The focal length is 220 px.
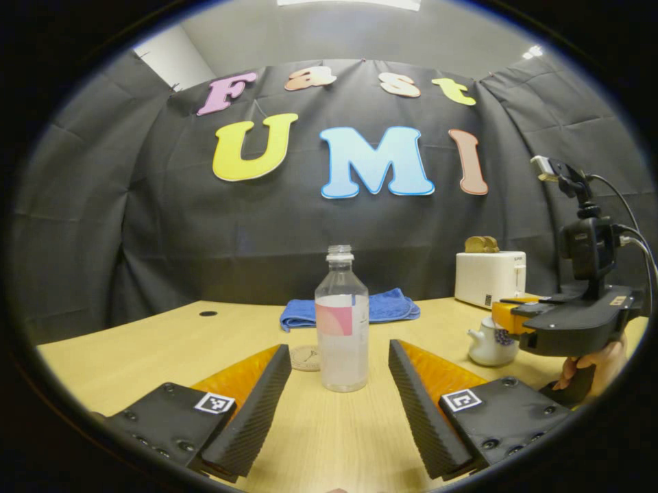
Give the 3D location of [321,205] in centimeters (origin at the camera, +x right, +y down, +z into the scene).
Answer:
(-2.3, -14.9, 69.3)

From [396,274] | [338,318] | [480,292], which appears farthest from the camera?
[396,274]

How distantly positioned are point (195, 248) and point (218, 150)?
0.446 m

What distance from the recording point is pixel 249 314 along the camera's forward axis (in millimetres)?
624

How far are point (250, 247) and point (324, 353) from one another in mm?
546

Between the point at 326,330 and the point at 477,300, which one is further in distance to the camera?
the point at 477,300

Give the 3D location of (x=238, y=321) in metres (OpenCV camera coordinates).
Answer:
(-0.257, 0.240, 0.551)

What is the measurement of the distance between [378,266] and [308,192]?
1.150 ft

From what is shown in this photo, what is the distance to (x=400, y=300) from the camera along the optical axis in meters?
0.565

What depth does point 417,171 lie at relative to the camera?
67.8cm

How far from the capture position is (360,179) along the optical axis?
2.255ft

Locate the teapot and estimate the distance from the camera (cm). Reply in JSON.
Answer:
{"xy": [491, 344], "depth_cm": 21.4}

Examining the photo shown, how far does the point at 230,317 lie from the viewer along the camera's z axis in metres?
0.586

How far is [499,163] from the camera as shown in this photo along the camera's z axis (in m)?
0.675

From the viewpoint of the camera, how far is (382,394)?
0.218m

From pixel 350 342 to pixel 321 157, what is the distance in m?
0.672

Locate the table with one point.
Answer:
[120,349]

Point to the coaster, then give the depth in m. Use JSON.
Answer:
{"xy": [305, 357], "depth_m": 0.343}

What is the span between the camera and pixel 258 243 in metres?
0.697

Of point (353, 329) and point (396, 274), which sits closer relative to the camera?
point (353, 329)

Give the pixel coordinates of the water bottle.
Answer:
(341,322)
